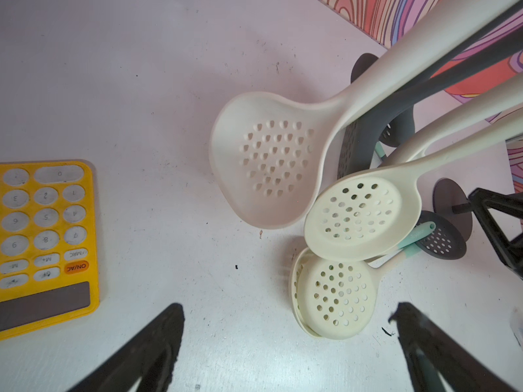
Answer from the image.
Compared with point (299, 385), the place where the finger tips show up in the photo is higher.
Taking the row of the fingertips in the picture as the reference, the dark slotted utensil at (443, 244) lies above it.
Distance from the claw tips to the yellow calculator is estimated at 9.3 inches.
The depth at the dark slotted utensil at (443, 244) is 16.0 inches.
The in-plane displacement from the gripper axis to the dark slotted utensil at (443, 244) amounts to 11.3 inches right and 6.9 inches down.
